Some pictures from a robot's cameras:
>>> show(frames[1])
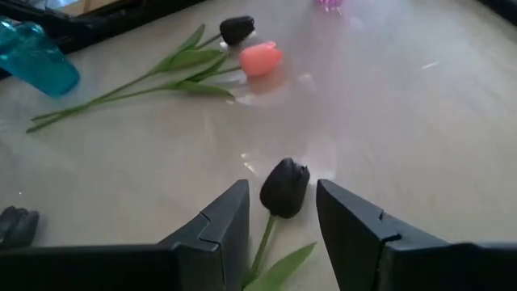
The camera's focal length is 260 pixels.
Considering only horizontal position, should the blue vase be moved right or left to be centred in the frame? right
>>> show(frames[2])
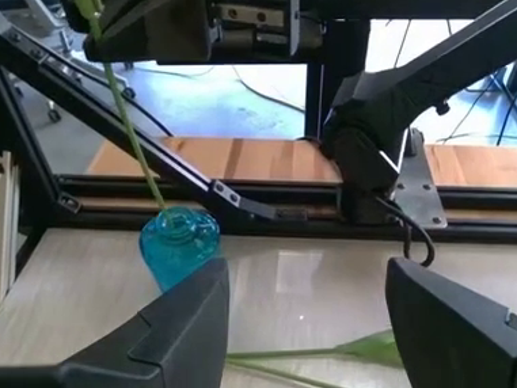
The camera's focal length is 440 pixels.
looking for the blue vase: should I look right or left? left
